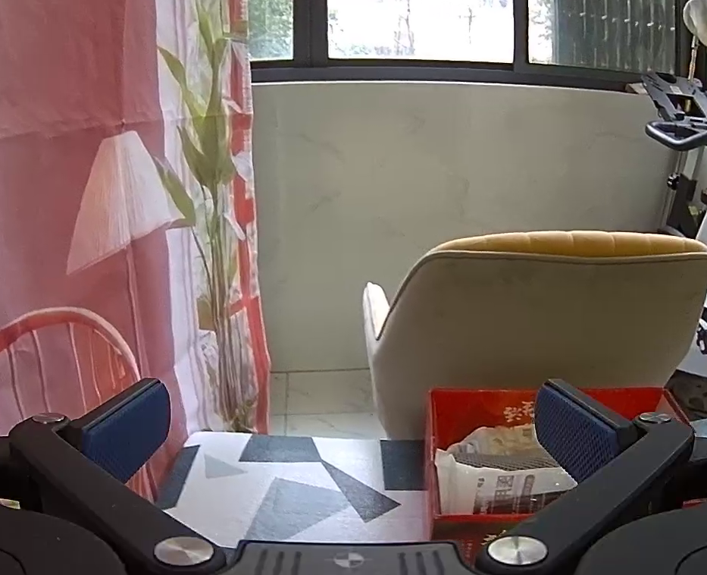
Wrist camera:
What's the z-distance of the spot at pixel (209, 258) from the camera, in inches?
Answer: 33.8 in
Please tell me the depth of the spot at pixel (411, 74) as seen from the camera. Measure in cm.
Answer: 185.7 cm
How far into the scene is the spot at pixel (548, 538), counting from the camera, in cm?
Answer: 6.5 cm
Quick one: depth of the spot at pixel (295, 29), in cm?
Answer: 180.7 cm
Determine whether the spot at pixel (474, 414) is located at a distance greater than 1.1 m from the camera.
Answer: no
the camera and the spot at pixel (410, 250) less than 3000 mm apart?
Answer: yes
